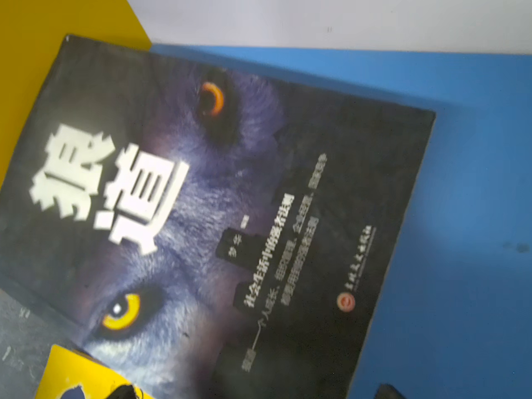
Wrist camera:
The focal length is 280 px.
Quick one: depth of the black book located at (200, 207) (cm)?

13.3 cm

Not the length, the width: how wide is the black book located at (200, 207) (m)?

0.147 m

